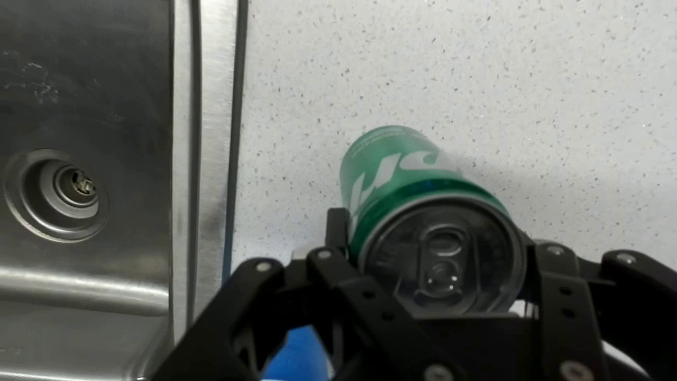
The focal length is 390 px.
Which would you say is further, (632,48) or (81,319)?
(81,319)

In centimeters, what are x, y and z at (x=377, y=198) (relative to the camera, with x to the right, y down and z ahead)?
(1.2, 0.3, 12.7)

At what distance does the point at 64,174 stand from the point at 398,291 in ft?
1.50

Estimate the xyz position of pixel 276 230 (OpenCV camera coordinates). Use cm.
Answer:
(-5.3, 3.2, 31.4)

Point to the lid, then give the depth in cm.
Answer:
[444, 256], 12.5 cm

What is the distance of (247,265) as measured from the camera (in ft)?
0.39

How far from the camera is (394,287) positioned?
0.13 m

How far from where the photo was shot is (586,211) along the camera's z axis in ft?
1.04

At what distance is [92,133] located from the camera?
16.42 inches

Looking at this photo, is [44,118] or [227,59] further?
[44,118]

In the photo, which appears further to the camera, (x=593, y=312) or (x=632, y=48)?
(x=632, y=48)

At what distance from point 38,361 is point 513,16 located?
536mm

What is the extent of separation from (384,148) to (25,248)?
0.48 m

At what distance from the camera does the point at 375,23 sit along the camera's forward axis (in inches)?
10.37

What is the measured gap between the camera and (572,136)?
295mm

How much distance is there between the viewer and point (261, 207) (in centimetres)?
30.6

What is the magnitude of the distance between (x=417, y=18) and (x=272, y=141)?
0.13m

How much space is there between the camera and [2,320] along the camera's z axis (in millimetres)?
430
